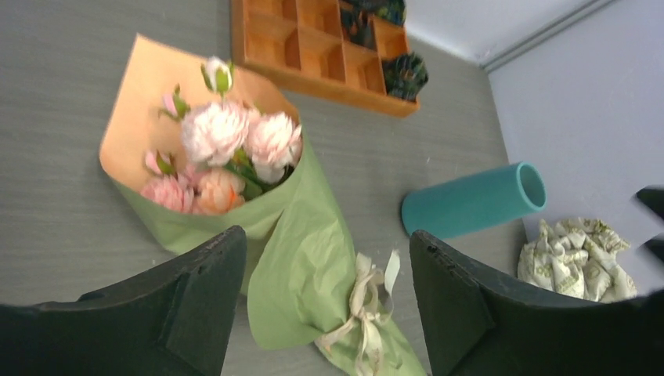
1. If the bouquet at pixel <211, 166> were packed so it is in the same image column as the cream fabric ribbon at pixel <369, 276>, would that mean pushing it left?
no
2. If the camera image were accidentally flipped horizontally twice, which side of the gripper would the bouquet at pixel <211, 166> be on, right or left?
left
